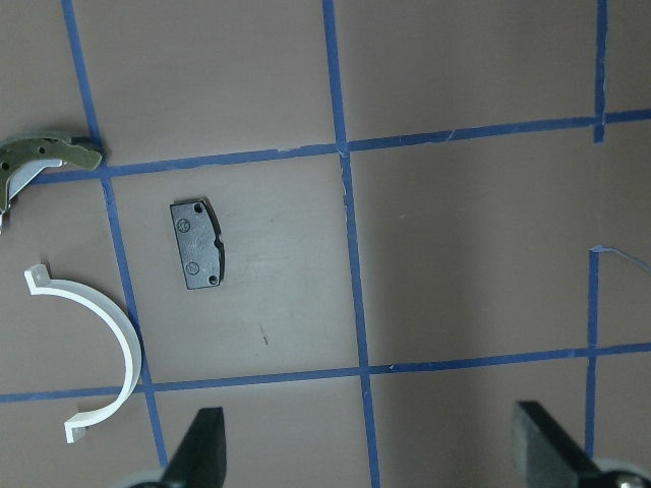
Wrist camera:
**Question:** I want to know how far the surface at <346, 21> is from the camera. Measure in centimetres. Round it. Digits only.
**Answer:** 43

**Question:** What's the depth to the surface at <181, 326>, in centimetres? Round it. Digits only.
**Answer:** 51

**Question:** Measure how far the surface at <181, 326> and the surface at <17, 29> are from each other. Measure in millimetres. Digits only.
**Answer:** 326

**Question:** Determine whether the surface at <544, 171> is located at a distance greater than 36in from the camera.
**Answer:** No

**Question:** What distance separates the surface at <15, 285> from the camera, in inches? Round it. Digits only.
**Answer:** 20

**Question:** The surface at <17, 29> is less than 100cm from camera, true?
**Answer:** Yes

